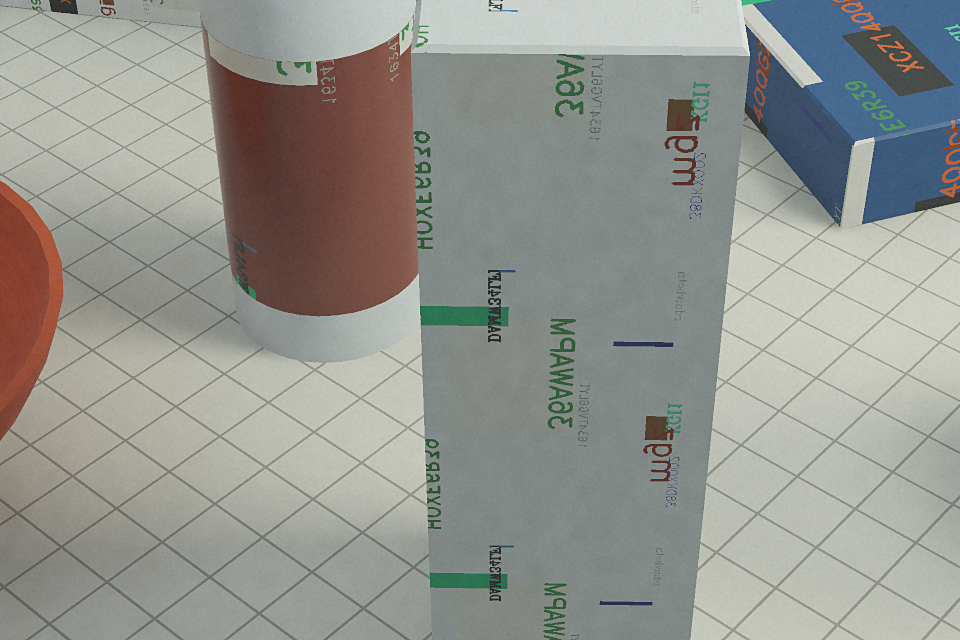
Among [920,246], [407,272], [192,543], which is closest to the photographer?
[192,543]

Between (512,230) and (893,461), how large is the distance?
206 mm

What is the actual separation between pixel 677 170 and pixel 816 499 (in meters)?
0.193

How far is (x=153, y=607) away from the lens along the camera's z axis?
39.1 cm

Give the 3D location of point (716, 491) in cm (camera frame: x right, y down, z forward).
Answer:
(5.4, 3.9, 41.7)

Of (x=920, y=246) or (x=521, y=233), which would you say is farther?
(x=920, y=246)

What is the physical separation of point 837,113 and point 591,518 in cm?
23.4

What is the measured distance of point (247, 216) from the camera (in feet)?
1.411

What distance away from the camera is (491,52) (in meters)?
0.227

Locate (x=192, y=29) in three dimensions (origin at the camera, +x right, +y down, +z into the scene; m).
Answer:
(-0.090, -0.091, 0.573)

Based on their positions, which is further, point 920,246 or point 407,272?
point 920,246

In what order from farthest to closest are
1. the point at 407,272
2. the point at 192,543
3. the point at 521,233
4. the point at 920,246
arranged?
the point at 920,246 > the point at 407,272 > the point at 192,543 > the point at 521,233

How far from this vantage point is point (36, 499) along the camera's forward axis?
1.366ft

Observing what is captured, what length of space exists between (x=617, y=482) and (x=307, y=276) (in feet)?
0.573

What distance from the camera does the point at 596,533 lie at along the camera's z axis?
0.282 m

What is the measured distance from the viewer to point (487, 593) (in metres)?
0.291

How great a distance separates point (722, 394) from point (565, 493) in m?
0.172

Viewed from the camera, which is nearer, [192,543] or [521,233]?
[521,233]

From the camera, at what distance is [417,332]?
46.0 cm

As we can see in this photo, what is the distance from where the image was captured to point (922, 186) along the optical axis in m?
0.491

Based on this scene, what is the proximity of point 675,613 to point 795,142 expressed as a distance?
0.240 m

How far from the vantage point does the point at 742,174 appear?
51.1 cm

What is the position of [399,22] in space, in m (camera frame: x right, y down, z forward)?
(-0.018, -0.065, 0.404)
